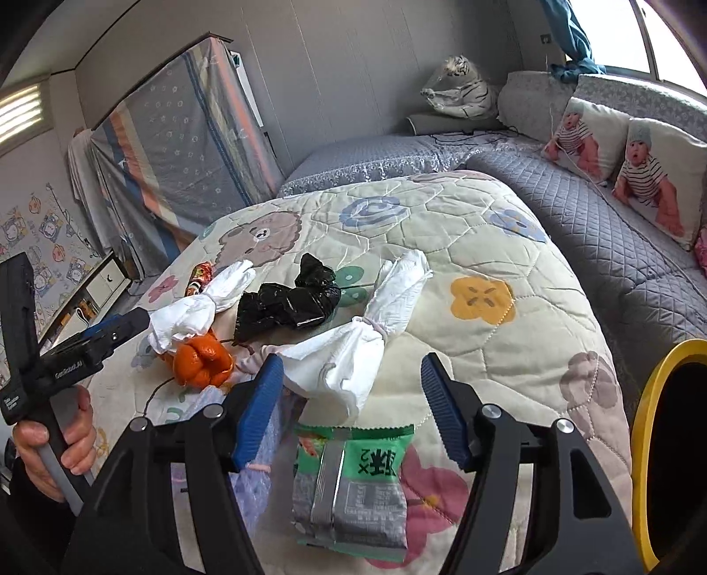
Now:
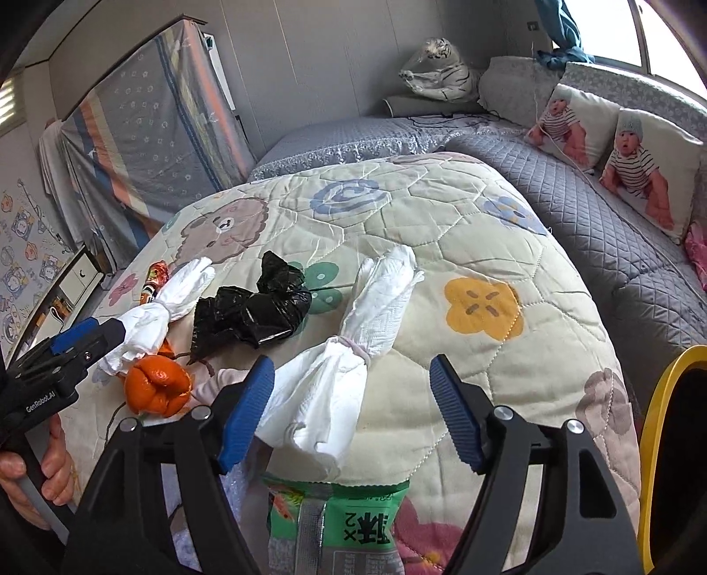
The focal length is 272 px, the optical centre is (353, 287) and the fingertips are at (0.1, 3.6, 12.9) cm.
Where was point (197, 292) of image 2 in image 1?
[240, 289]
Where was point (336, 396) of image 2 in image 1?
[358, 357]
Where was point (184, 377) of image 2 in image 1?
[227, 356]
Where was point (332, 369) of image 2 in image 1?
[356, 337]
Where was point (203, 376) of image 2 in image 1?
[244, 355]
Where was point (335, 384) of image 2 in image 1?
[358, 347]
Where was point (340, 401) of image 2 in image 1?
[361, 362]
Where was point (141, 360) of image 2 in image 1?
[191, 339]
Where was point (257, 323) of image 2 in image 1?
[296, 310]
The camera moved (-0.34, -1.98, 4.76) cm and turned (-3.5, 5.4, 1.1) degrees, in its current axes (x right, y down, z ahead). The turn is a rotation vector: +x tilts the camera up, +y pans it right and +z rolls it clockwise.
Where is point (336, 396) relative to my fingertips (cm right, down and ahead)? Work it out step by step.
In image 1: (358, 357)
Lens distortion: too large to triangulate
Depth ≈ 12.2 cm
Right of the camera ≈ -0.8 cm
Down from the camera ≈ 5.2 cm
Offset = (right, down, depth) - fingertips = (-0.8, 5.2, 12.2) - (0.1, 3.6, 12.9) = (-0.9, 1.6, -0.7) cm
If I closed now, would that point be between the fingertips? maybe
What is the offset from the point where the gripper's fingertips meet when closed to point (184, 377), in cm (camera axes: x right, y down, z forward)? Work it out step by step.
In image 1: (227, 356)
Lens distortion: too large to triangulate
Depth ≈ 19.0 cm
Right of the camera ≈ -14.4 cm
Down from the camera ≈ 7.6 cm
Offset = (right, down, depth) - fingertips = (-14.4, 7.6, 19.0) - (0.1, 3.6, 12.9) = (-14.5, 4.0, 6.1) cm
If I closed now, would that point be between the fingertips? no
